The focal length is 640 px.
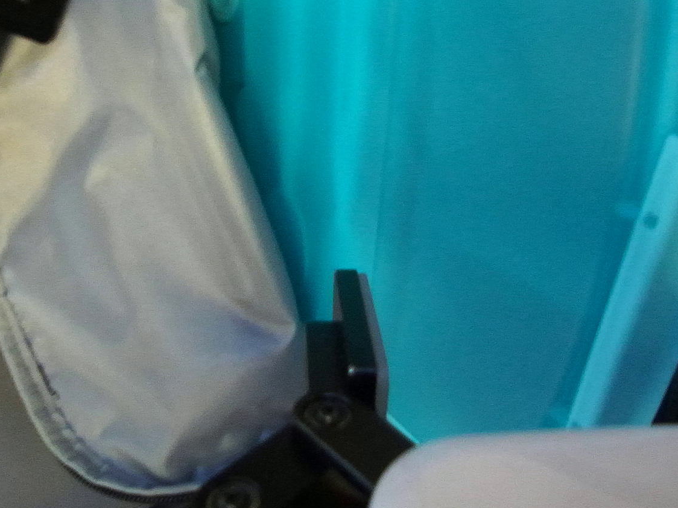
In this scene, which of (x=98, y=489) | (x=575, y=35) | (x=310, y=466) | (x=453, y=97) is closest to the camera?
(x=310, y=466)

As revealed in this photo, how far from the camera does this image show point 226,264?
0.264 metres

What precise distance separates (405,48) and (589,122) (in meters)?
0.064

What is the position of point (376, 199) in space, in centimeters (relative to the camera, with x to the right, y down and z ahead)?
(1.4, -2.0, 23.2)

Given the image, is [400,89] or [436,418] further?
[436,418]

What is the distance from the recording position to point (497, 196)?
0.614ft

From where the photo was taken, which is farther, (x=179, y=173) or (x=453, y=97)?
(x=179, y=173)

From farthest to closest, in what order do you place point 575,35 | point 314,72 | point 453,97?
point 314,72, point 453,97, point 575,35

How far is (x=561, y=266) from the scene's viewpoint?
0.583 feet

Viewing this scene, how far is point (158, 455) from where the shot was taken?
10.60 inches

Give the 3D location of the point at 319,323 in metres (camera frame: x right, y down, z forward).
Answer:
(-0.004, 0.015, 0.134)

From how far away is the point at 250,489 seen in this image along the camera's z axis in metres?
0.093

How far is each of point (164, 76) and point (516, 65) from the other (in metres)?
0.137

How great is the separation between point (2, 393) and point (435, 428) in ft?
1.735

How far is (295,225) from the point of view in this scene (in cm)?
27.8

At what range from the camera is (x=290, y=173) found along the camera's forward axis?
27.0cm

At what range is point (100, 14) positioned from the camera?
24.9cm

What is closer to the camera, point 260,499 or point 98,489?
point 260,499

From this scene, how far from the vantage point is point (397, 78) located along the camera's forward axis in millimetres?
204

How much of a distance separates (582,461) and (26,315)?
27.2 centimetres

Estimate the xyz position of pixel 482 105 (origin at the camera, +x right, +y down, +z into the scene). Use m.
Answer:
(0.040, -0.042, 0.180)

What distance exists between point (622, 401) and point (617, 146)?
0.249 feet

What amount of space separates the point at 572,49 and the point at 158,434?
221 mm
